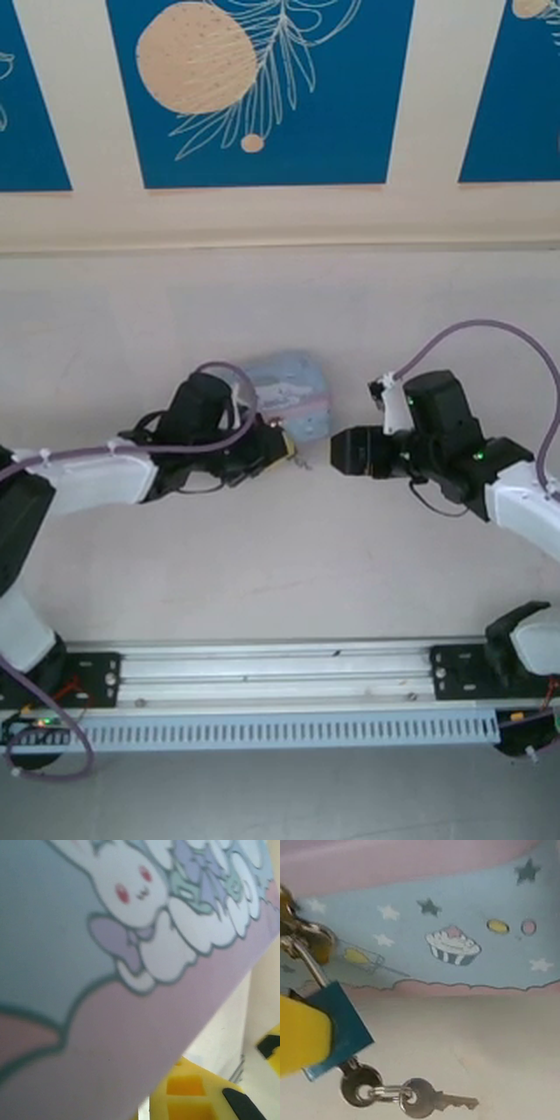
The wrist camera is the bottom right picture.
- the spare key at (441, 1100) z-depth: 22cm.
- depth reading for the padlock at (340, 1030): 16cm.
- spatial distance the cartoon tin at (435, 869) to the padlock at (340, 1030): 6cm.
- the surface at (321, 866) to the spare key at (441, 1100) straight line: 12cm.
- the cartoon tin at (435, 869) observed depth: 13cm.
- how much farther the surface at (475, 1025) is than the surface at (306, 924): 6cm.
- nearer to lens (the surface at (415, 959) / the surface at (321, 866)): The surface at (321, 866).
